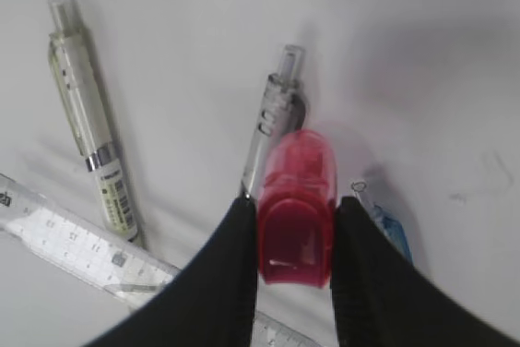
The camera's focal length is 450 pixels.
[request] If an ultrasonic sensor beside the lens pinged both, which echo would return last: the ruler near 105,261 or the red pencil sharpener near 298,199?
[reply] The ruler
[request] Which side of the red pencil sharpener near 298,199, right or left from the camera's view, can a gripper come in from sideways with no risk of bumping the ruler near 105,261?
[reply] Right
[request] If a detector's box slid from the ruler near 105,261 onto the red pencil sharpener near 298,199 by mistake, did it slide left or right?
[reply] Right
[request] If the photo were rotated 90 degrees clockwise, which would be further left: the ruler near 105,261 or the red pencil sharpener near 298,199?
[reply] The ruler
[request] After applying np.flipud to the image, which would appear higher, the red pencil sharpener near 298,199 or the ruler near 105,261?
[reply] The ruler
